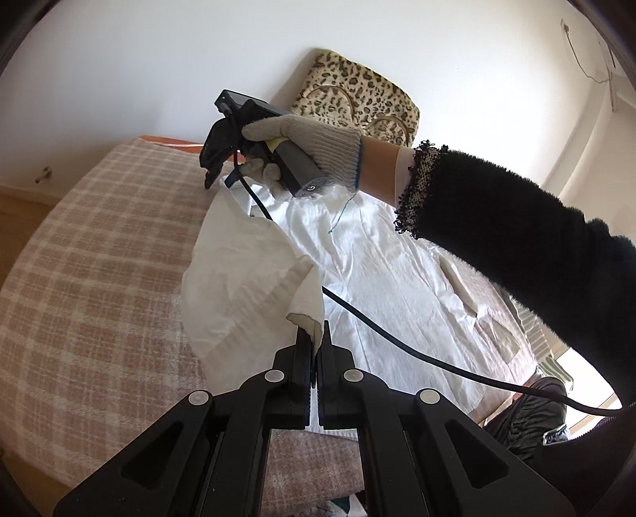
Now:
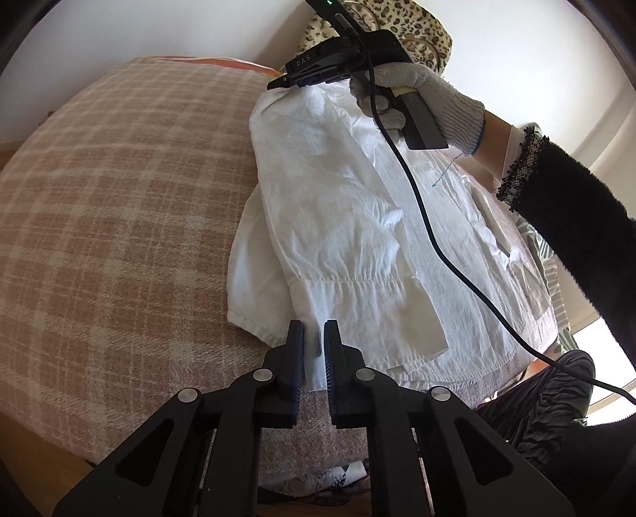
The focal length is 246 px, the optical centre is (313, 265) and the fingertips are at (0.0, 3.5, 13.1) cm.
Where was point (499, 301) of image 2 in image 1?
[464, 361]
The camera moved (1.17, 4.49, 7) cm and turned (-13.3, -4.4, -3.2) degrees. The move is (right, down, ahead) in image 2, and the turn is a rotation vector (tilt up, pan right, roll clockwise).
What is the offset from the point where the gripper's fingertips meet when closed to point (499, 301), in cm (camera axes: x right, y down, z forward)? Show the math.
Same point in image 1: (464, 361)
Lens distortion: too large to triangulate
Depth ≈ 24.8 cm
Right of the camera ≈ 24.0 cm
Down from the camera ≈ 4.7 cm
From the fingertips = (right, down, depth) - fingertips = (24.0, 4.7, 24.8) - (0.0, 3.5, 13.1) = (24.0, 1.2, 11.7) cm
Between the fingers? no
